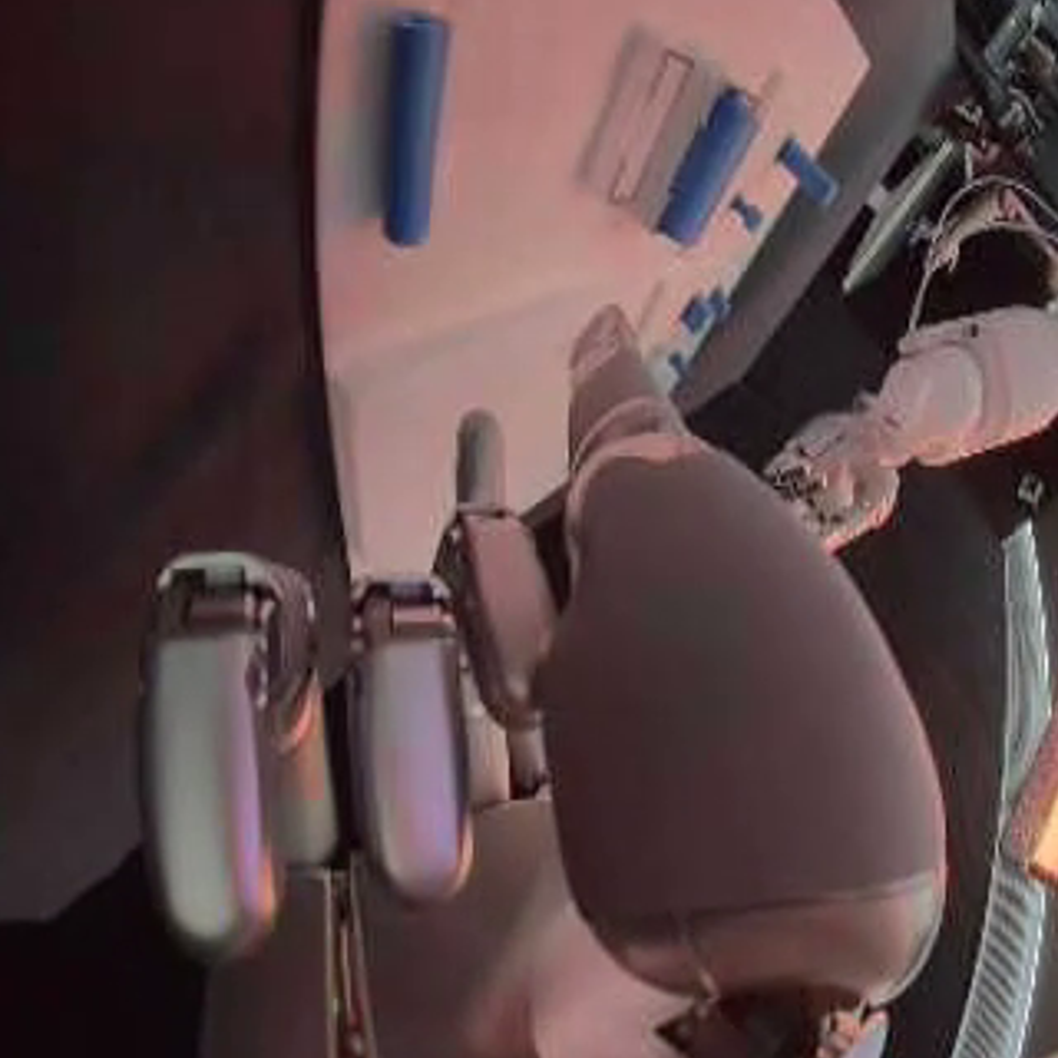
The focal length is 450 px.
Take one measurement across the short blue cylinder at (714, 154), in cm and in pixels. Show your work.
Real size ≈ 6.3 cm
Edge pixels: (671, 235), (746, 95)
Size in the image = √((746 − 671)² + (235 − 95)²) = 159 px
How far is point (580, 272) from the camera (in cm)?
21.1
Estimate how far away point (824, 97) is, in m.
0.235
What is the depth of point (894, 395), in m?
0.353
